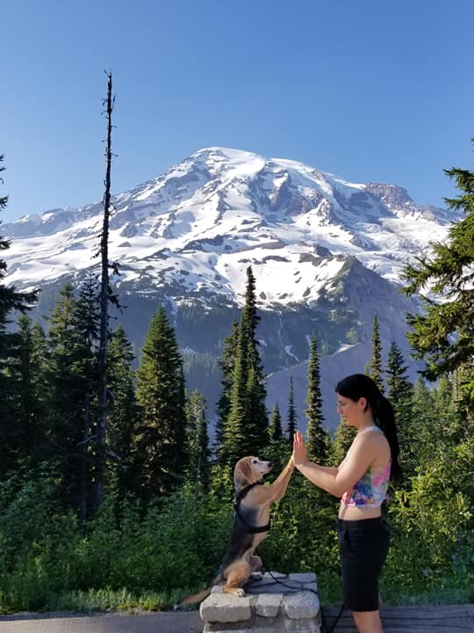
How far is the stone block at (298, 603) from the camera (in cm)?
337.3
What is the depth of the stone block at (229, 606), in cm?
339.1
